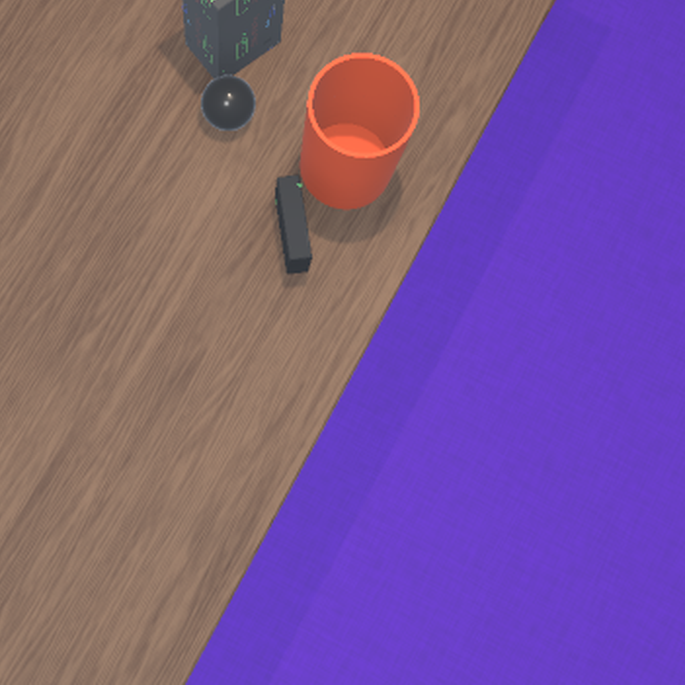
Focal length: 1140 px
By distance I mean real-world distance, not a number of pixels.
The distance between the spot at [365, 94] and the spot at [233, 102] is 4.0 in.
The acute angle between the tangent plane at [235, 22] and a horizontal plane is 90 degrees.
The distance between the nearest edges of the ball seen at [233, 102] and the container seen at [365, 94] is 1.8 in.
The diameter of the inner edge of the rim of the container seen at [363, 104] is 2.8 in.
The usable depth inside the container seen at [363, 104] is 4.6 in.
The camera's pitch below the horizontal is 77 degrees.
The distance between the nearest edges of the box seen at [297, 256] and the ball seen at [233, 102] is 2.2 in.
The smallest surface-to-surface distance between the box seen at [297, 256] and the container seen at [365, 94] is 0.3 in.
